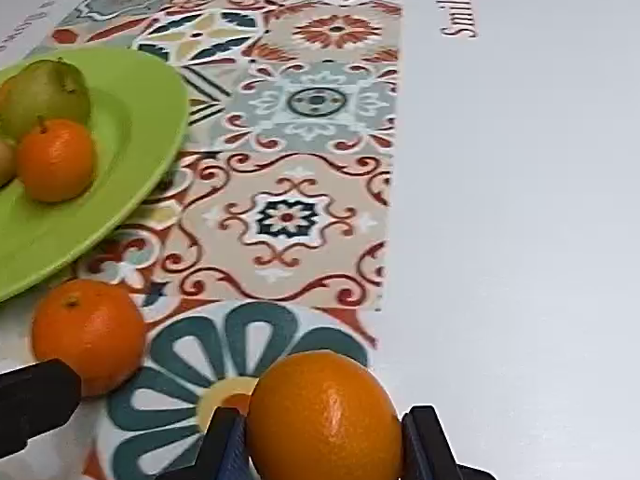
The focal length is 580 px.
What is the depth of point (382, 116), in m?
0.291
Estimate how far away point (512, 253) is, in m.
0.224
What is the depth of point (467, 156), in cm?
26.6
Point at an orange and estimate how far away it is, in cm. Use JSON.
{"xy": [324, 438], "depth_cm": 10.5}
